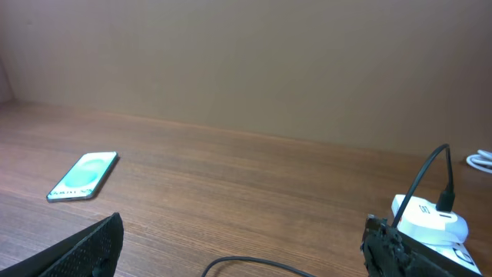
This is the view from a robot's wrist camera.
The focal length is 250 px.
Seen from the camera, does reaching the phone at (79, 185) from its right put the hand between the white adapter at (434, 227) and the phone at (79, 185)? -> Yes
To lose sight of the phone at (79, 185) as quickly as possible by panning, which way should the camera go, left or right? -> Right
To measure how far the white adapter at (434, 227) is from the gripper, holding the tape's zero end at the gripper, which way would the tape run as seen from the camera, left or right? -> Right
